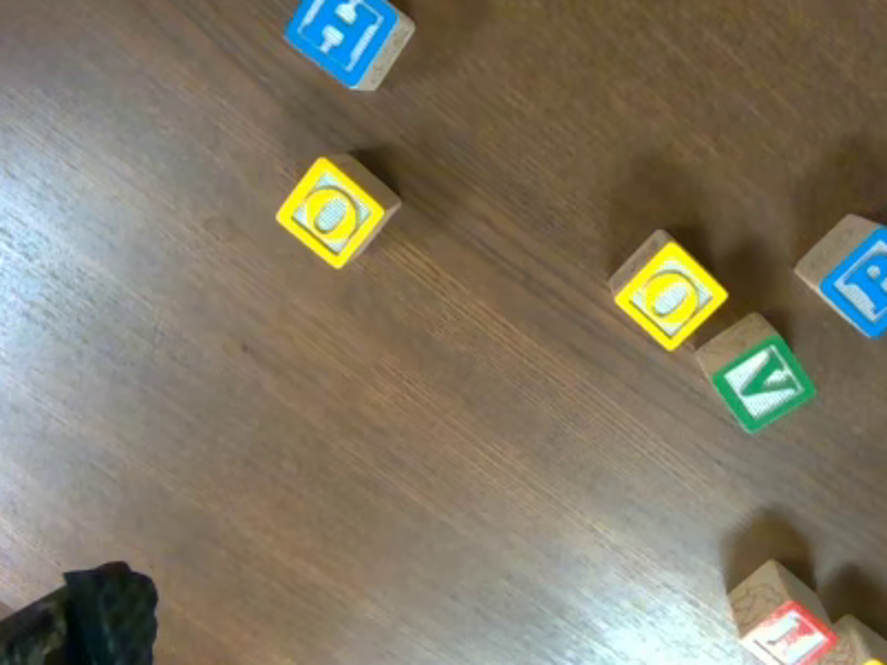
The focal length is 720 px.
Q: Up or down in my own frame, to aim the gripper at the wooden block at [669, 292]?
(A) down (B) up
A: (A) down
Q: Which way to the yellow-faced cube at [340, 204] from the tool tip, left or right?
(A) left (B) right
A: (A) left
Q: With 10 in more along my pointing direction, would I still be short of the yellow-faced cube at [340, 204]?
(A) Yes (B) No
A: (B) No
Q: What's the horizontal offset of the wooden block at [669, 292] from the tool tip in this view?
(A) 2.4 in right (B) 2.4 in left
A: (A) 2.4 in right
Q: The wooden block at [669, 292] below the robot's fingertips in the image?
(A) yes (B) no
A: (B) no
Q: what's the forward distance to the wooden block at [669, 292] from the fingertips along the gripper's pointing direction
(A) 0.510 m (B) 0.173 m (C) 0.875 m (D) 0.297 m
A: (B) 0.173 m
